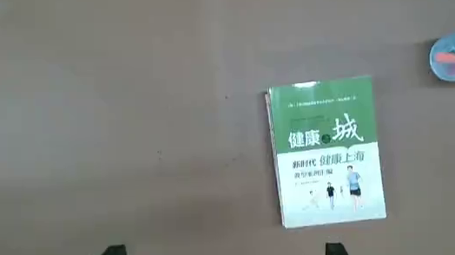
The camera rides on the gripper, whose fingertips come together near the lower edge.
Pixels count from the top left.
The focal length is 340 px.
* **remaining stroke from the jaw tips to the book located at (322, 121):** 412 mm.
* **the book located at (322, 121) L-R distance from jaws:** 132 mm right.
